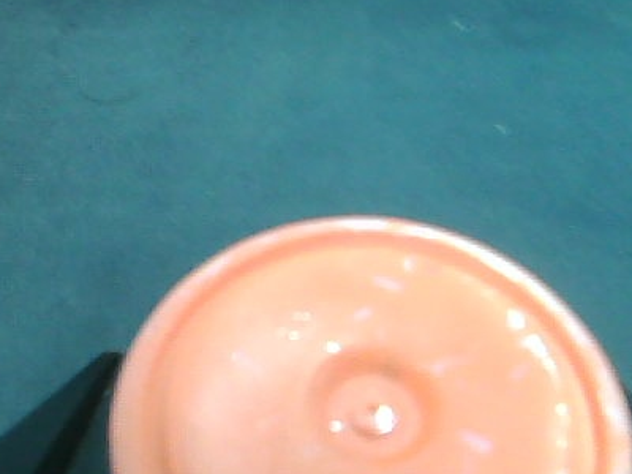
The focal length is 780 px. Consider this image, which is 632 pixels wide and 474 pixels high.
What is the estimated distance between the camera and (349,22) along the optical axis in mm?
576

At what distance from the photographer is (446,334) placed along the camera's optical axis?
0.093 m

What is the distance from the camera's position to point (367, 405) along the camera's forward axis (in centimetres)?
8.7

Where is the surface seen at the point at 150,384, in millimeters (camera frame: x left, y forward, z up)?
(18, 88, -16)

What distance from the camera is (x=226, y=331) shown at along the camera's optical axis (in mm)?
93

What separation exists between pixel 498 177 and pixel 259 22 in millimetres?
227

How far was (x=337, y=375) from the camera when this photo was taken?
90 mm

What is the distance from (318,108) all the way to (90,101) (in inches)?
6.12

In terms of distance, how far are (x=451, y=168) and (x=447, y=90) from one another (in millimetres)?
75

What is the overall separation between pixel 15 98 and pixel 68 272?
0.552 feet

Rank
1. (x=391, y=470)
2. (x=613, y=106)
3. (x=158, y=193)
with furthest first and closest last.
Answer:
(x=613, y=106) → (x=158, y=193) → (x=391, y=470)

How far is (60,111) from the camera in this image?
1.725ft

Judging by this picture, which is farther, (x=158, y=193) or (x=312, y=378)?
(x=158, y=193)

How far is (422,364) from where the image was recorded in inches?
3.57

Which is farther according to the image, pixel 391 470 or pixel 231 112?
pixel 231 112

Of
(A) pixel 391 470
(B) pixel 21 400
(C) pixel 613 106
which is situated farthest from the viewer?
(C) pixel 613 106

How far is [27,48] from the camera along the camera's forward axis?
1.887 feet

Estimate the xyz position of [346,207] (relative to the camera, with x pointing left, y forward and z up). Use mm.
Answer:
(-18, 457, 17)

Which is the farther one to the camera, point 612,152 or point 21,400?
point 612,152

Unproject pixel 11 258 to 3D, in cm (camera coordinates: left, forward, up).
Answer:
(17.0, 44.6, -1.1)

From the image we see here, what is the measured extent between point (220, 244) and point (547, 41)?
28.7 centimetres

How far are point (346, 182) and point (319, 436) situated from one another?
1.278 ft

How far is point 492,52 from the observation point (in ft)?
1.797
